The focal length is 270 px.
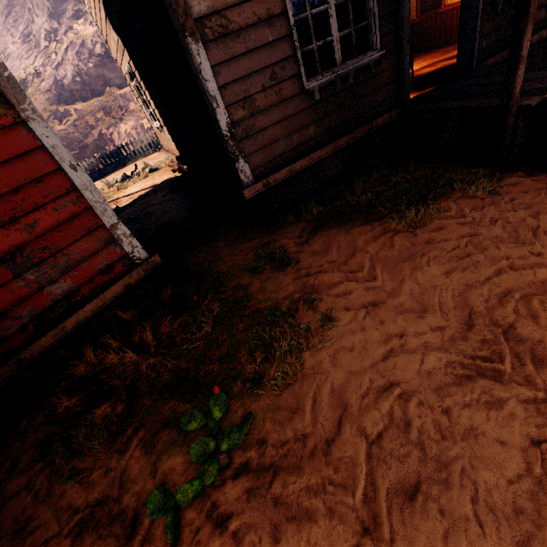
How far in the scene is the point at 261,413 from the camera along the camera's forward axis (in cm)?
219

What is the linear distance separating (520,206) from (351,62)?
9.75 ft

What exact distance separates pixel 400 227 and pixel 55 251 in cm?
387

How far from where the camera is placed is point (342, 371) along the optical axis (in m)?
2.25

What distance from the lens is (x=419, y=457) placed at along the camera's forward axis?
68.6 inches

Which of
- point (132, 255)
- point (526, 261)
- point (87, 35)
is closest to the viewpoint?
point (526, 261)

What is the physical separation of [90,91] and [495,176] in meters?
28.5

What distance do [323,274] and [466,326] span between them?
1.43 metres

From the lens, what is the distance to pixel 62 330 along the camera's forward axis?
2920mm

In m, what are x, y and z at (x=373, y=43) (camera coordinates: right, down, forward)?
(1.49, -3.41, 4.05)

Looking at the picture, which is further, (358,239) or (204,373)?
(358,239)

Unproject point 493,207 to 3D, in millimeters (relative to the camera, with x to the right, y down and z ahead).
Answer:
(2636, -793, 3275)

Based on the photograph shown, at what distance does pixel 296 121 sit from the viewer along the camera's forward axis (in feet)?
13.1

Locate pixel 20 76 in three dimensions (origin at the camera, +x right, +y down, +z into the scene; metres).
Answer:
(-21.24, -16.51, 22.92)

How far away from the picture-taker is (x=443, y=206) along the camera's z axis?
345 cm

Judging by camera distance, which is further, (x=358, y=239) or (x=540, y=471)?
(x=358, y=239)

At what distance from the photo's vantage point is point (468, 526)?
148 cm

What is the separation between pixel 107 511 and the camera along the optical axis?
202 centimetres

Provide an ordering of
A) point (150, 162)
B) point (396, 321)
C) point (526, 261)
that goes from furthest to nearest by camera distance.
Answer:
point (150, 162) > point (526, 261) > point (396, 321)

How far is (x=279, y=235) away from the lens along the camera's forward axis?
4.23m

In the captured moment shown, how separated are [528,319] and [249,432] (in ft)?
7.87

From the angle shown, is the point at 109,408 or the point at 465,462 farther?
the point at 109,408

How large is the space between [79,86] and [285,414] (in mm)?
29433
